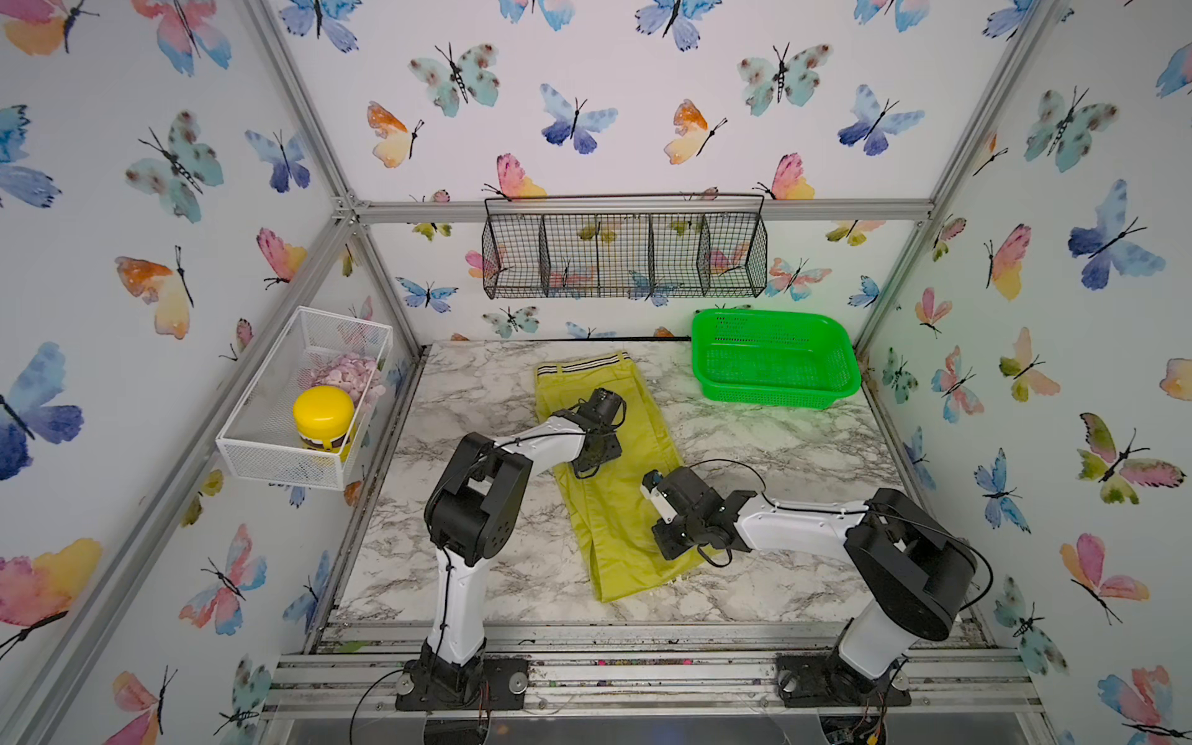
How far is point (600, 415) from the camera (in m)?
0.823
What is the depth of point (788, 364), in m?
1.194
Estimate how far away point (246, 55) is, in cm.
71.4
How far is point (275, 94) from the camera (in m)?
0.768
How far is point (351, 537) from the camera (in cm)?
96.5
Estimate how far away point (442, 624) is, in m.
0.609
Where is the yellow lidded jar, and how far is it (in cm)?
(323, 414), 64.4 cm
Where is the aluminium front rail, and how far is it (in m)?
(345, 667), 0.781 m
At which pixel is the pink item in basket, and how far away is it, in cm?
(361, 377), 70.0 cm
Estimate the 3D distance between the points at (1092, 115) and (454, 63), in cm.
95.6
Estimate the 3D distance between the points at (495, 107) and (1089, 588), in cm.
118.7
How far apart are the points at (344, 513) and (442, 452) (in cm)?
22.8
